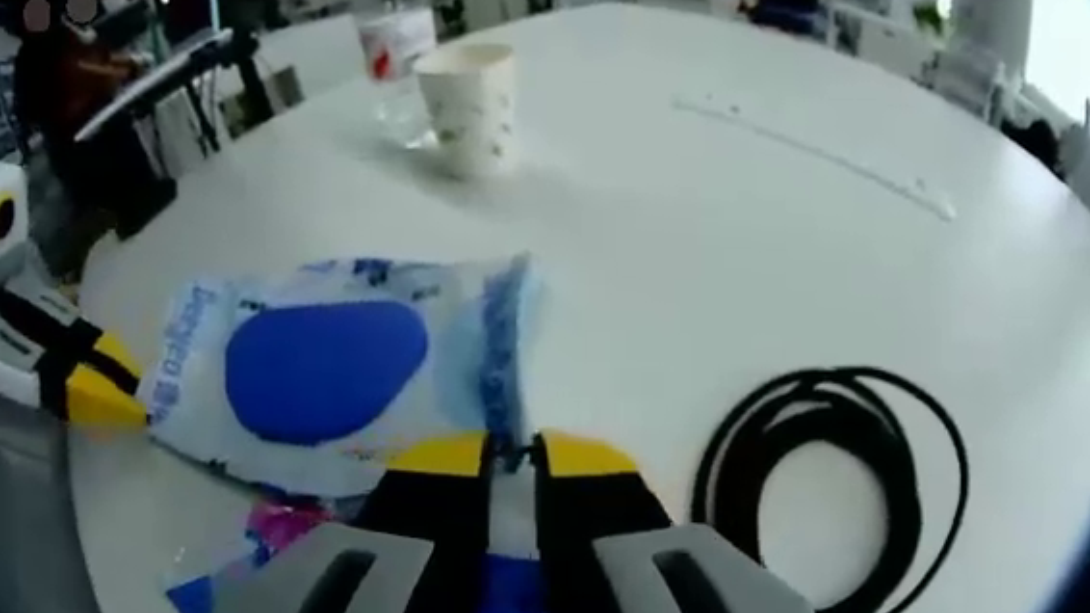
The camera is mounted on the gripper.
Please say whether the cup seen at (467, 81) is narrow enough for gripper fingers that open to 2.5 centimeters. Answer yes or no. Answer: No.
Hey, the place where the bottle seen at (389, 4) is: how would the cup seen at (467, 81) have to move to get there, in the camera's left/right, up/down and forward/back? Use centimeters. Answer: 6.1 centimeters left; 8.0 centimeters up; 2.7 centimeters forward.
